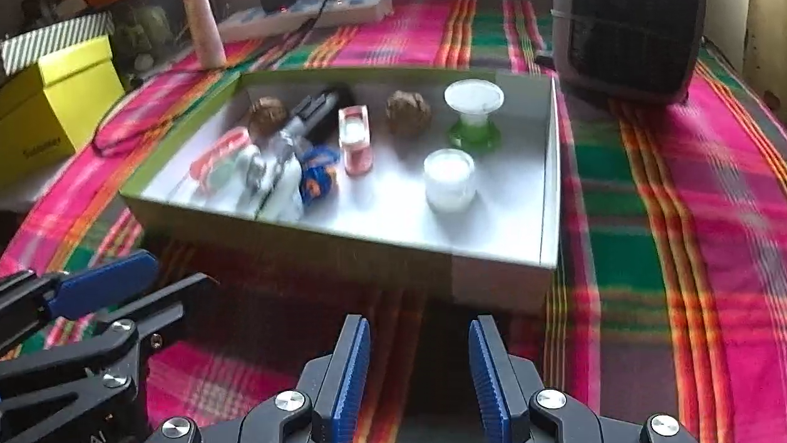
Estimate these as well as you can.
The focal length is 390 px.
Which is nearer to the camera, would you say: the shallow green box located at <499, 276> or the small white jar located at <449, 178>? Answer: The shallow green box.
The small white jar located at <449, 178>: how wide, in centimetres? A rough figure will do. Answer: 3cm.
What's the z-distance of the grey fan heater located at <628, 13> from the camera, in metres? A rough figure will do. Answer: 0.21m.
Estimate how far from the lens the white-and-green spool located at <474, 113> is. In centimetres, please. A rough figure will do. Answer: 20cm.
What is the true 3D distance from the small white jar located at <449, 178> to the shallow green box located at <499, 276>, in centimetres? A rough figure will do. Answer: 7cm.
